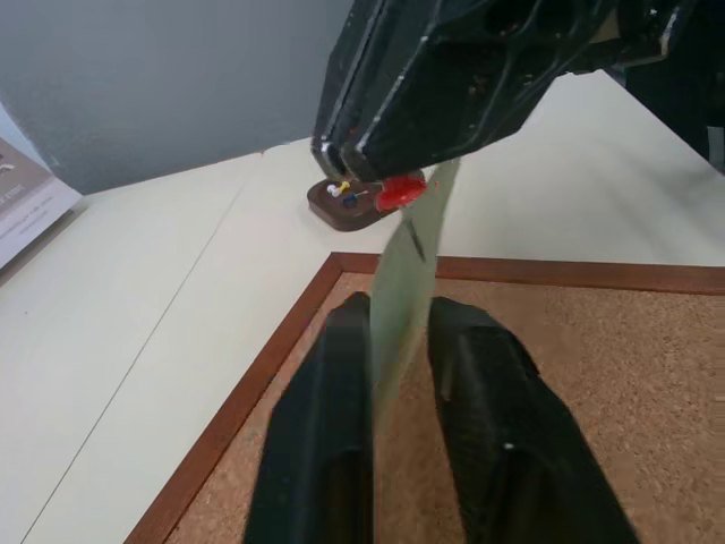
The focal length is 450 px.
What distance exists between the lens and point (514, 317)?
220 millimetres

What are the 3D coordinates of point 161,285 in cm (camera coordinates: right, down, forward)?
(-17.0, 0.8, 37.5)

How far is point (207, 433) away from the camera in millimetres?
216

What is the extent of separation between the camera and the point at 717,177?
26.9 centimetres

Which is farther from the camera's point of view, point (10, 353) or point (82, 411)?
point (10, 353)

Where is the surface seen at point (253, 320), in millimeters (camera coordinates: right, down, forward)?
(-73, 30, 300)

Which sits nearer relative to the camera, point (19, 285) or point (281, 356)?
point (281, 356)

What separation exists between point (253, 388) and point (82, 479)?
10.5cm

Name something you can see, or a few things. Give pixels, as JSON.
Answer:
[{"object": "pale green note", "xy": [410, 273]}, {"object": "red pushpin", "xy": [399, 192]}]

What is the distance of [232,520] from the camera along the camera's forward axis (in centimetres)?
17.9

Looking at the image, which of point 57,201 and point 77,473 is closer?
point 77,473

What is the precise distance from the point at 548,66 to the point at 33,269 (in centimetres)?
57.3

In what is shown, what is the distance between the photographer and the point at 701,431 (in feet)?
0.510

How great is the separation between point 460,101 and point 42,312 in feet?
1.502

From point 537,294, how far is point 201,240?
1.024 ft

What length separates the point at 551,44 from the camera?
0.209 ft

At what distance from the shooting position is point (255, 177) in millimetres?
509

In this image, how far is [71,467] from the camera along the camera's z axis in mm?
243
